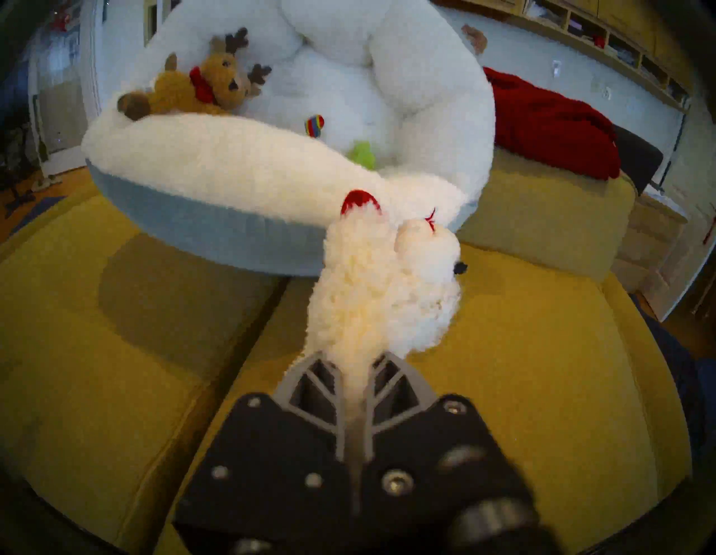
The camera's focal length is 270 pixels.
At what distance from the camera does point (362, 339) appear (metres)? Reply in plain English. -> Around 0.110 meters.
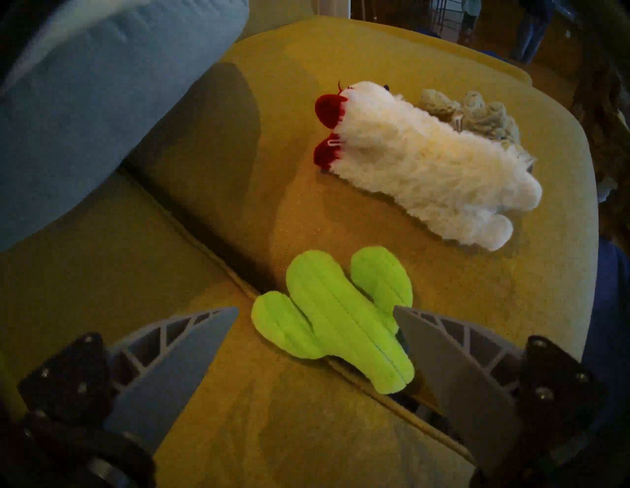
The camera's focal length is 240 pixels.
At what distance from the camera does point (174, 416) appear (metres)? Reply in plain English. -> Around 0.064 meters.
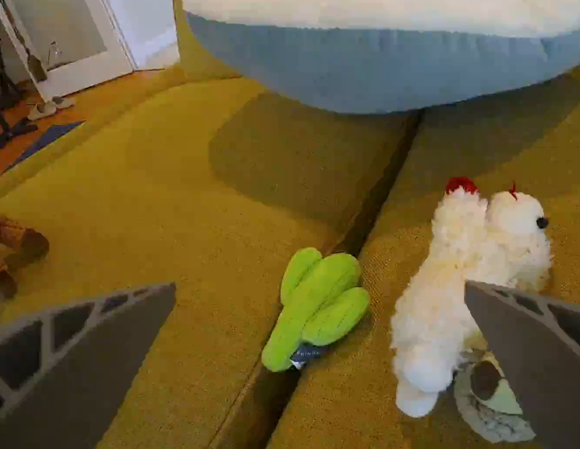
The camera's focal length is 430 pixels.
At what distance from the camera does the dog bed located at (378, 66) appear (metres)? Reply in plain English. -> Around 0.345 meters.
